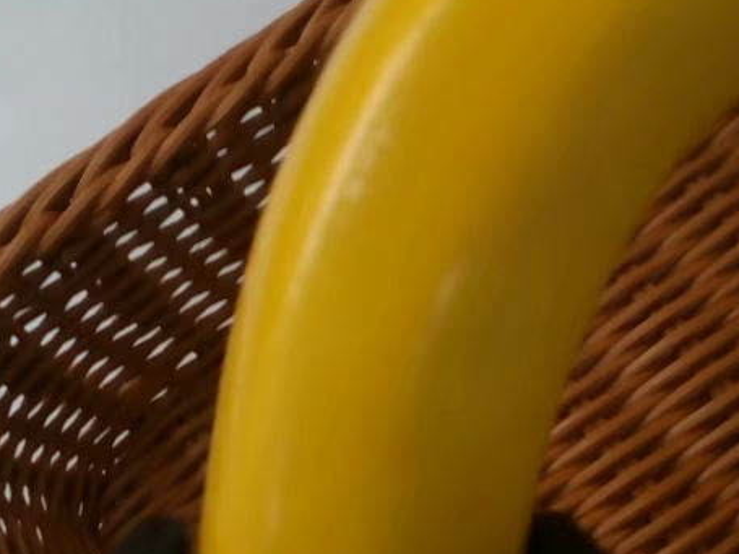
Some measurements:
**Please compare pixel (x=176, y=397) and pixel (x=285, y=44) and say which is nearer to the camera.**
Pixel (x=285, y=44).

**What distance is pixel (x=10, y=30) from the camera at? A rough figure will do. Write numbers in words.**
Twenty-eight centimetres.

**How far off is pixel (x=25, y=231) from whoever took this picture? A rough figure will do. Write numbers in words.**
Seventeen centimetres.

